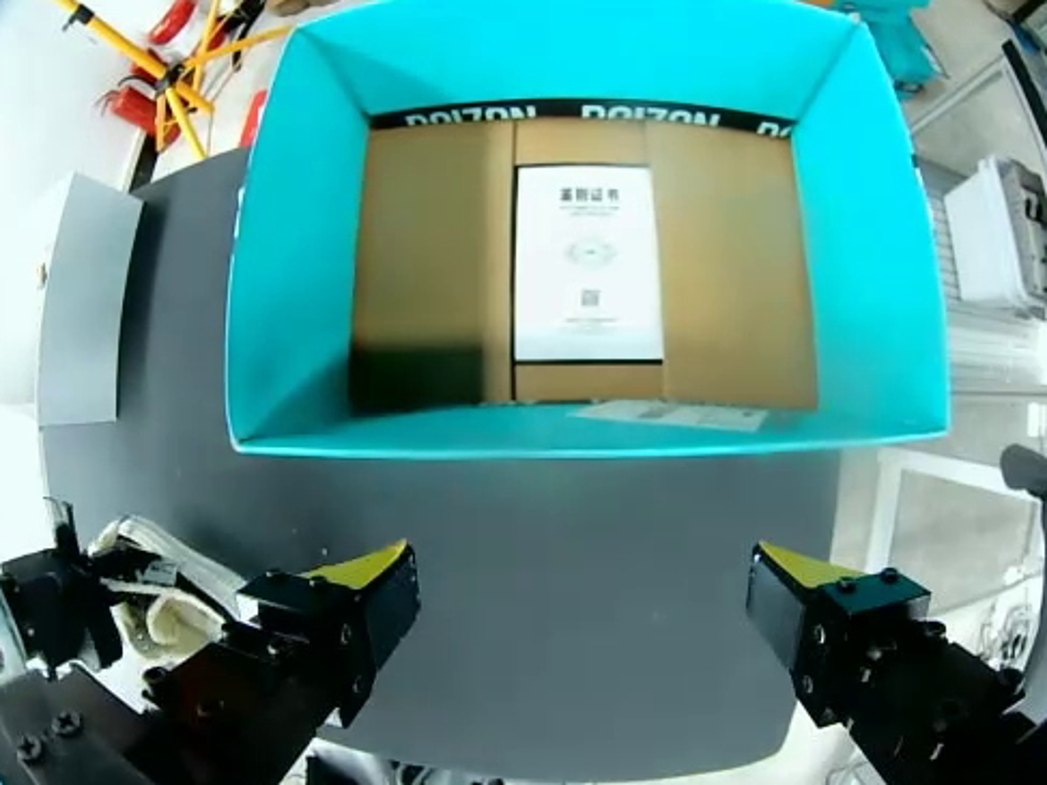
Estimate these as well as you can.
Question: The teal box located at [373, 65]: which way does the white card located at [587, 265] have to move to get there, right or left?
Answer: left

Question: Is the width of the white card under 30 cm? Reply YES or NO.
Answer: YES

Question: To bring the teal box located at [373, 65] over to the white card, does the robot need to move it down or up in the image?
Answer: down

